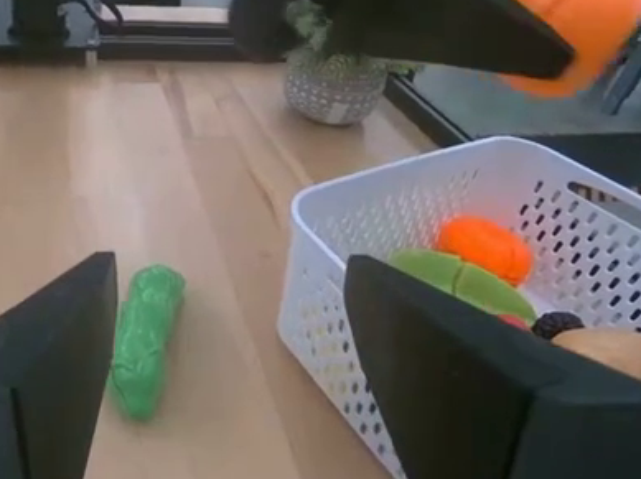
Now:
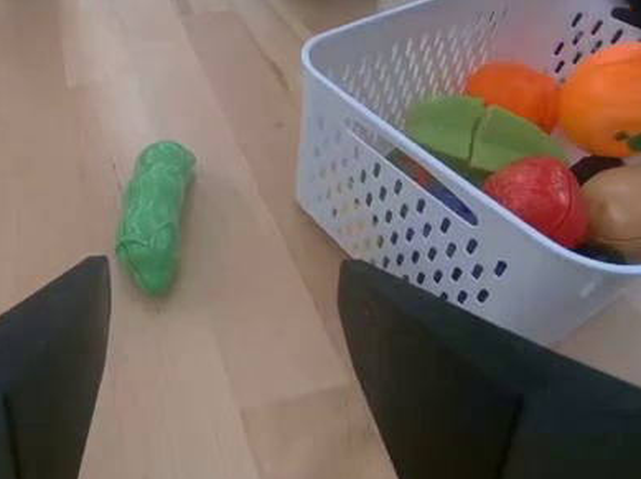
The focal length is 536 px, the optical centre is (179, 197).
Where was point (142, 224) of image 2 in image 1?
[131, 348]
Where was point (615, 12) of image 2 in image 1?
[571, 185]
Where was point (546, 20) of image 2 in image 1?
[511, 183]
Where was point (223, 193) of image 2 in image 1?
[209, 318]
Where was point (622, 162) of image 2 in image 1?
[582, 322]
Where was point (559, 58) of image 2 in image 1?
[524, 218]
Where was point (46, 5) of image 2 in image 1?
[58, 114]
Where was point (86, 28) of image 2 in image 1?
[93, 140]
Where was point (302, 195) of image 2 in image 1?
[284, 329]
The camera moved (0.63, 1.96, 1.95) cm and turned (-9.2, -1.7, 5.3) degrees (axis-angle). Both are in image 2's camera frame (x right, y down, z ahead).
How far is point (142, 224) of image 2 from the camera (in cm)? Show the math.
Match in image 1: (131, 348)
Lens distortion: small
Corrected for the turn = (131, 348) rotated by (9.2, 1.7, -5.3) degrees = (158, 261)
Shift in y = 261 - 224 = 37 px
Pixels from centre = 261 - 197 = 64 px
Depth = (focal length * move down - pixels from centre * move ahead) / shift = (536 * 1.96 - 64 * 1.95) / 37 = (1050.56 - 124.8) / 37 = 925.76 / 37 = 25.0 cm
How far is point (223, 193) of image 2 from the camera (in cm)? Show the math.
Match in image 1: (209, 318)
Lens distortion: small
Corrected for the turn = (209, 318) rotated by (9.2, 1.7, -5.3) degrees = (231, 226)
Shift in y = 226 - 193 = 33 px
Pixels from centre = 226 - 197 = 29 px
Depth = (focal length * move down - pixels from centre * move ahead) / shift = (536 * 1.96 - 29 * 1.95) / 33 = (1050.56 - 56.55) / 33 = 994.01 / 33 = 30.1 cm
